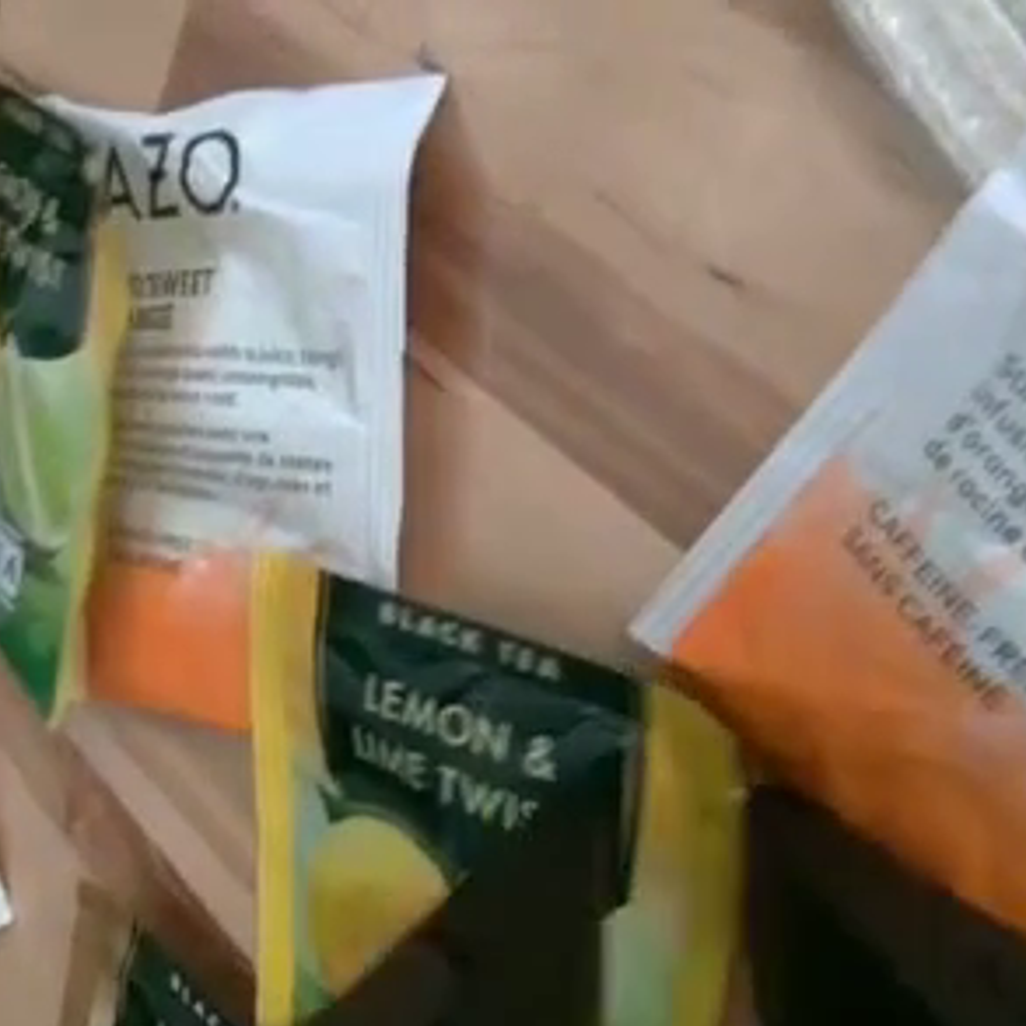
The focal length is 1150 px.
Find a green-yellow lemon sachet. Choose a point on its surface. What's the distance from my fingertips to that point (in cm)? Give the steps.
Where the fingertips would meet: pixel (695, 831), depth ≈ 10.9 cm
Green-yellow lemon sachet: pixel (36, 250), depth ≈ 15.2 cm
Forward = object depth - fingertip depth = 15.2 - 10.9 = 4.3 cm
Right of the fingertips ≈ -8.4 cm
Down from the fingertips ≈ -7.0 cm
Total distance = √(forward² + right² + down²) = √(4.3² + (-8.4)² + (-7.0)²) = 11.7 cm
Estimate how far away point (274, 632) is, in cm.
13.5
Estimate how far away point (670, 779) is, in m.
0.108
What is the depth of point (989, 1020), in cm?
6.3
